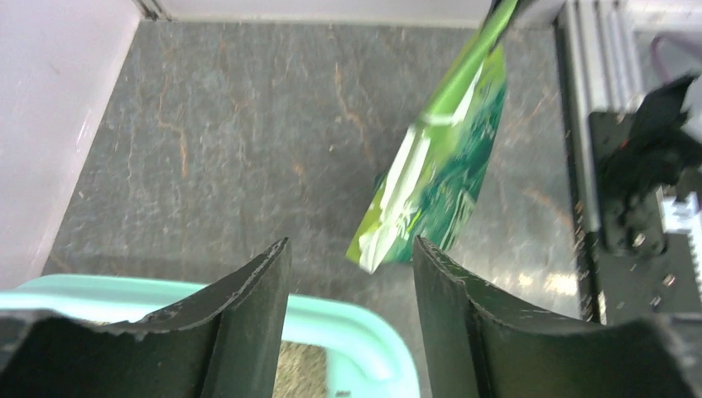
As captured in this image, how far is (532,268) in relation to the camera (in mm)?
441

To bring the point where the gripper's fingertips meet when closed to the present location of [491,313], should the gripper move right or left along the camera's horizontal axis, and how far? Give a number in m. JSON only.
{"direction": "right", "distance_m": 0.029}

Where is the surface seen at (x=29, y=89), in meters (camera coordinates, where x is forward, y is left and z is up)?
(0.470, 0.434, 0.147)

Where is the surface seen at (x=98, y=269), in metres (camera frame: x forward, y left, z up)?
(0.483, 0.353, -0.094)

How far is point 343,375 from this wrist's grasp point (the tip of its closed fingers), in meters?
0.22

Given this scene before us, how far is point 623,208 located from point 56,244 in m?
0.76

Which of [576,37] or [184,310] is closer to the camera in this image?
[184,310]

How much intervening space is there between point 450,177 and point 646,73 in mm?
407

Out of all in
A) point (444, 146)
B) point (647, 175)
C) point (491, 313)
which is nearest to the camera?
point (491, 313)

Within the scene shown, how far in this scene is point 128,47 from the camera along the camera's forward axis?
612 mm

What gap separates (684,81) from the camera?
0.34 m

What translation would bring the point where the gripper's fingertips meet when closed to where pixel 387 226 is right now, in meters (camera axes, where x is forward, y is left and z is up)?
(0.128, -0.025, -0.002)

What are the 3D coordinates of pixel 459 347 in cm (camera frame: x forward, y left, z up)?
(8.2, -2.4, -3.4)

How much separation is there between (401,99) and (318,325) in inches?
13.82

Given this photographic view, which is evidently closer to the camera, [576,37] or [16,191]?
[16,191]

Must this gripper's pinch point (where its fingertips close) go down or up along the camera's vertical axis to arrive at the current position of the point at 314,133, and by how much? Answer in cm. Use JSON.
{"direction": "up", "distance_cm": 11.7}

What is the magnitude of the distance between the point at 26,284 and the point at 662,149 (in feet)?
2.23

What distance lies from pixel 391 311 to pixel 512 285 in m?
0.15

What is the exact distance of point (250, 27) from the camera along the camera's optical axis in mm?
606

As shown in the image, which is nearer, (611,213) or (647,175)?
(647,175)

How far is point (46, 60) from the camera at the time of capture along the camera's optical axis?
49.0 centimetres

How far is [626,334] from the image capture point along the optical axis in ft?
0.12

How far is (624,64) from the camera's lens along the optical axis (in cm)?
52.3

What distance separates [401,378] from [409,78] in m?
0.42

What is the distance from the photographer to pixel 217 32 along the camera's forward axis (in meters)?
0.61

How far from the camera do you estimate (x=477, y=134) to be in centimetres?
35.1

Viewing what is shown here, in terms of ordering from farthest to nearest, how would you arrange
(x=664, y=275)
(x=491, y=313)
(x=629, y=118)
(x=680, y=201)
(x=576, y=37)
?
1. (x=576, y=37)
2. (x=629, y=118)
3. (x=680, y=201)
4. (x=664, y=275)
5. (x=491, y=313)
